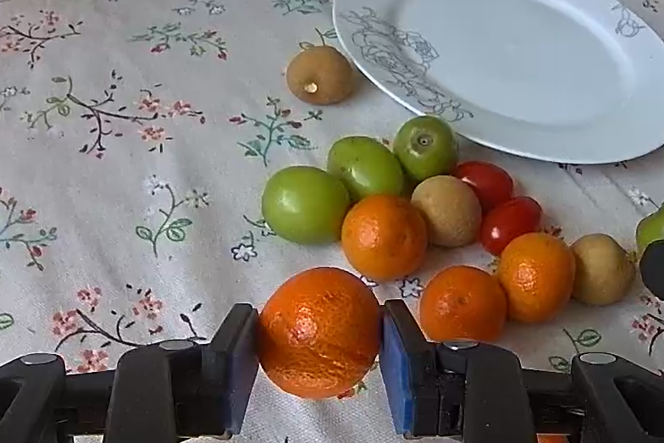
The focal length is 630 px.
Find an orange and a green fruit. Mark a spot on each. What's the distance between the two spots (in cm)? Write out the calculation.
Orange: at (320, 323), depth ≈ 13.7 cm
Green fruit: at (306, 205), depth ≈ 23.3 cm
Difference in the image plane ≈ 2.1 cm
Depth difference = 23.3 - 13.7 = 9.6 cm
Straight-line distance = sqrt(difference in the image plane^2 + depth difference^2) = sqrt(2.1^2 + 9.6^2) = 9.8 cm
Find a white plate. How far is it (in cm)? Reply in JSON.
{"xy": [508, 47], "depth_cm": 34.4}
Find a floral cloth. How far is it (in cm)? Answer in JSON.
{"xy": [99, 117], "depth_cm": 28.9}
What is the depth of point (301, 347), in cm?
13.7
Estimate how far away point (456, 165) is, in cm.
25.9
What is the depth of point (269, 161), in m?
0.277
